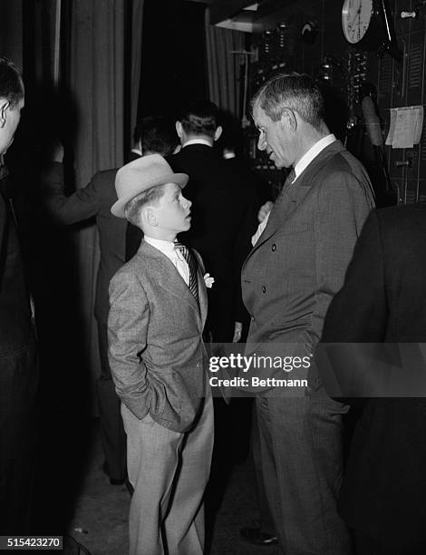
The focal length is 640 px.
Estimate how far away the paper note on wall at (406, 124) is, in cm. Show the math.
Endpoints: (404, 106), (404, 149)
Actual size ≈ 19.5 cm
Size in pixels = 149 - 106 = 43 px
Depth = focal length × actual size / size in pixels = 640 × 19.5 / 43 = 290.2 cm
